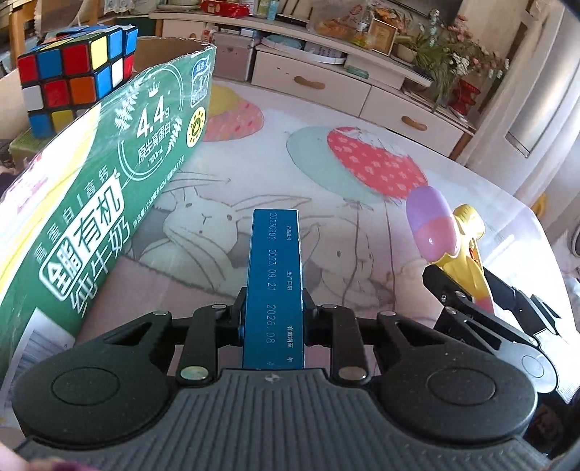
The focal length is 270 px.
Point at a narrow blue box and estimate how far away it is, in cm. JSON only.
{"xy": [274, 275], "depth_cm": 11.4}
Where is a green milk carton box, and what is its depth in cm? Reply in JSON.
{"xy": [91, 203], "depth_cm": 10.6}
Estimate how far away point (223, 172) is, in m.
0.226
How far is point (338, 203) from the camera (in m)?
0.231
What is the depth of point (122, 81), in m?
0.108
